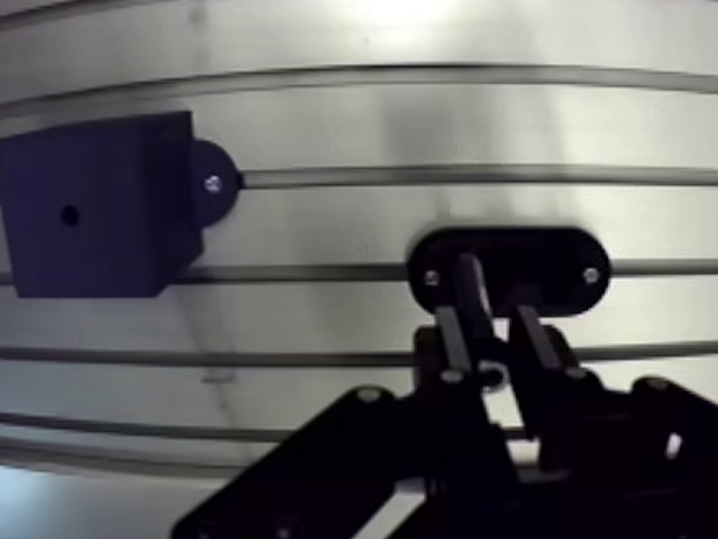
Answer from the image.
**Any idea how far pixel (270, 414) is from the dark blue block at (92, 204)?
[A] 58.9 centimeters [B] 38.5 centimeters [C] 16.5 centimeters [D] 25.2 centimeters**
[C]

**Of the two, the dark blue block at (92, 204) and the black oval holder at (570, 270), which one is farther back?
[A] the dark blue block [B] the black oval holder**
[B]

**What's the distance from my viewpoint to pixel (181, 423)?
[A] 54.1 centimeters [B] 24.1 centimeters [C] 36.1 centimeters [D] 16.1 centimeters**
[C]

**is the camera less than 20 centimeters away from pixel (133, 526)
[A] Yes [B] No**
[B]

